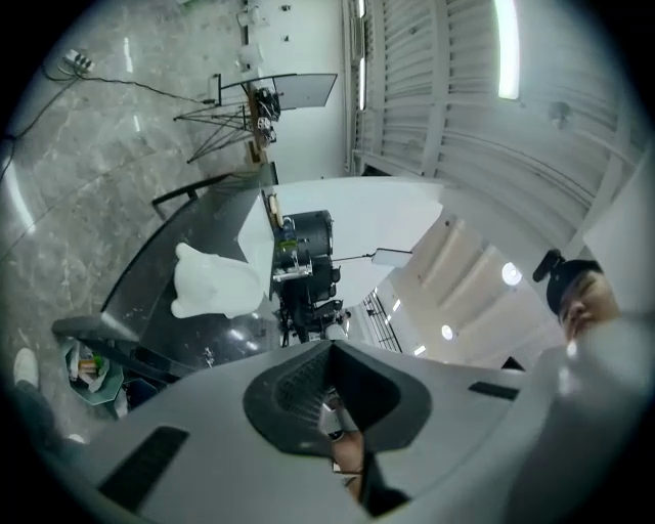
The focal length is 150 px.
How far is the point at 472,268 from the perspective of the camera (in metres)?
4.384

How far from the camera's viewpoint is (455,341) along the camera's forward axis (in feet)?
16.875

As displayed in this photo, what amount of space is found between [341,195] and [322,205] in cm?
22.1

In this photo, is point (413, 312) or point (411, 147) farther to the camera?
point (413, 312)

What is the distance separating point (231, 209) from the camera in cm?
33.8

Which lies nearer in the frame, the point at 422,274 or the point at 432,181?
the point at 432,181

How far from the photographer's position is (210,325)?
0.215 meters

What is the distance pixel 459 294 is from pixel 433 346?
2.502 m

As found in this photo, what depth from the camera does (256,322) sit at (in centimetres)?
42.1

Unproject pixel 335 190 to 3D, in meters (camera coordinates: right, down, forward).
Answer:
(0.061, -0.775, 1.518)

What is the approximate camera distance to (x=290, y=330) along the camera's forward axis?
8.200ft

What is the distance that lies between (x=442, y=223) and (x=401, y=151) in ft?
14.237

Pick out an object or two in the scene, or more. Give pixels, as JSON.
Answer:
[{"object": "dish", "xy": [216, 281]}]

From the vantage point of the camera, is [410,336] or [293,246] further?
[410,336]

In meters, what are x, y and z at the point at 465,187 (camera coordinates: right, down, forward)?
(1.718, -0.981, 1.464)

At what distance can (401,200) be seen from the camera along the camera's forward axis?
166.0 cm

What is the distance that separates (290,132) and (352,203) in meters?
4.008

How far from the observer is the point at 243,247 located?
40.0 cm
